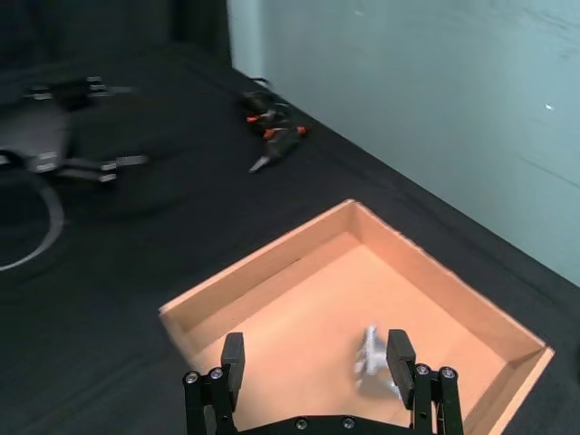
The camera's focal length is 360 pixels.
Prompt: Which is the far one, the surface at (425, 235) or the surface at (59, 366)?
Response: surface at (425, 235)

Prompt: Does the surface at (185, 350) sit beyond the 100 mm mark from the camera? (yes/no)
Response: yes

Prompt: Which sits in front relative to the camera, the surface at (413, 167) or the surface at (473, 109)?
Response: surface at (473, 109)

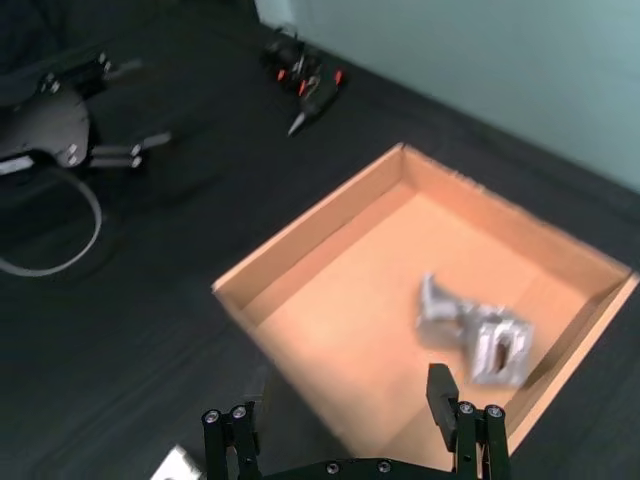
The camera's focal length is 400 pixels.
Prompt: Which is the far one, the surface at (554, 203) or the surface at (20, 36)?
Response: surface at (20, 36)

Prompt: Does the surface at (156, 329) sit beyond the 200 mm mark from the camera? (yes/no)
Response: yes

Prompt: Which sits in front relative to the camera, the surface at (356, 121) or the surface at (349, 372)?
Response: surface at (349, 372)

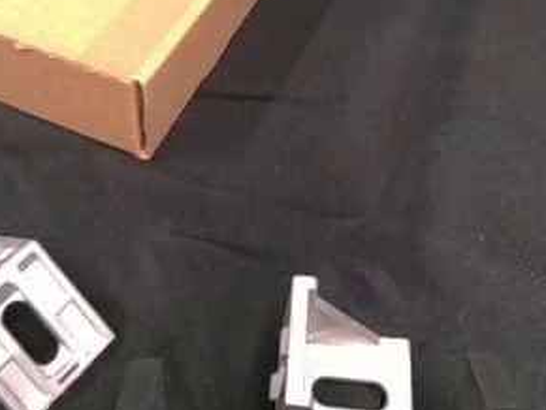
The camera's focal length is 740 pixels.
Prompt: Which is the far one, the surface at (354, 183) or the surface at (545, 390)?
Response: surface at (354, 183)

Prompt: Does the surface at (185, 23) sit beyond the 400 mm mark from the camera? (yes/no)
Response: no

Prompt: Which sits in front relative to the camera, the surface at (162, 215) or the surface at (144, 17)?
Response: surface at (162, 215)

